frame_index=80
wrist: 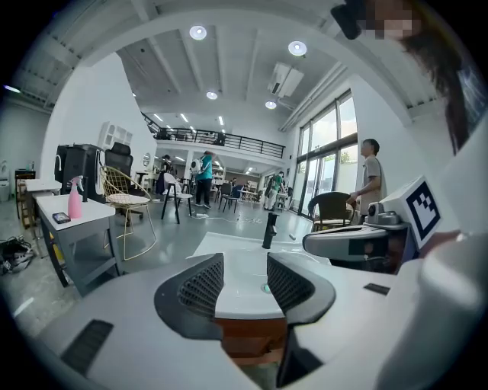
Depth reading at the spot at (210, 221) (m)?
2.12 metres

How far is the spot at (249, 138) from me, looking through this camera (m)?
5.94 metres

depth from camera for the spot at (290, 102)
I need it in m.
4.30 metres

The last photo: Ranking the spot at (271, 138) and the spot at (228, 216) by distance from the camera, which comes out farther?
the spot at (271, 138)

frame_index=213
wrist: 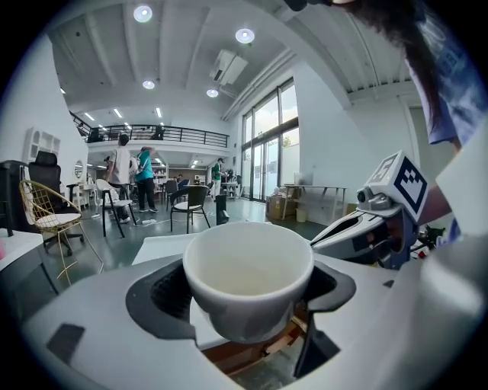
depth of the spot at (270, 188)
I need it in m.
3.95 metres

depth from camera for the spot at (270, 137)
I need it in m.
3.71 metres

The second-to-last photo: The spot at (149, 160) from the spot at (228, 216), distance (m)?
4.08 metres

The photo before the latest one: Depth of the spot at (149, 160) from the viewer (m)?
3.74 metres

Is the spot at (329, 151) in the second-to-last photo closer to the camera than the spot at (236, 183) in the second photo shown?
yes

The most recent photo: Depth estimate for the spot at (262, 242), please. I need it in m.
0.10 metres

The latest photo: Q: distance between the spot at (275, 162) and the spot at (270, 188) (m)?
0.92 metres

